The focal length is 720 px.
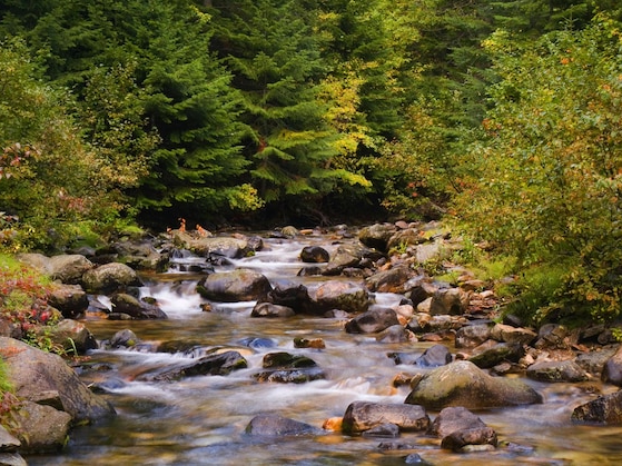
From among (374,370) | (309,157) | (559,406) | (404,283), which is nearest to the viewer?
(559,406)

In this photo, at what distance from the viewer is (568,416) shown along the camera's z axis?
8.05 m

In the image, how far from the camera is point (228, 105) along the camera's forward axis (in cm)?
2524

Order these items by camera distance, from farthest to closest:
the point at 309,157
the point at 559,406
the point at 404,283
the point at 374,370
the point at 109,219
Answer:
the point at 309,157 → the point at 109,219 → the point at 404,283 → the point at 374,370 → the point at 559,406

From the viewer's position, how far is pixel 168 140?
25280 millimetres

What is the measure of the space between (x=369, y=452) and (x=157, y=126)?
20156 millimetres

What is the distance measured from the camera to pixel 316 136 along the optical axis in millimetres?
28219

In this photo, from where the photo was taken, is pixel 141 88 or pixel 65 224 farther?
pixel 141 88

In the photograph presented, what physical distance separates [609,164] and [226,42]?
946 inches

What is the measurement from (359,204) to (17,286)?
27.4 m

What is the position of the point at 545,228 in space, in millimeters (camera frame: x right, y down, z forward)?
(3321, -63, 10122)

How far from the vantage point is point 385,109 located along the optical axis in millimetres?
34161

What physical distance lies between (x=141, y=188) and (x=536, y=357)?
17336 mm

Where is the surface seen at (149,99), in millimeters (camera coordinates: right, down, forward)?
(-5213, -4316, 23362)

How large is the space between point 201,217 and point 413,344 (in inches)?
670

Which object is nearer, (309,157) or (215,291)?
(215,291)

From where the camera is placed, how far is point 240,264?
19.8m

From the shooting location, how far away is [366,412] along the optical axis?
304 inches

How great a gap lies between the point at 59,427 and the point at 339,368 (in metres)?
4.12

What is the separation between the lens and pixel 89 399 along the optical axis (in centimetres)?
805

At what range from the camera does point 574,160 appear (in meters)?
9.80

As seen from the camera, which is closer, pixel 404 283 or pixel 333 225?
pixel 404 283

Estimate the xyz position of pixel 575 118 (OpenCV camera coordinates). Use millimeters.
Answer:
(3786, -1638, 10223)
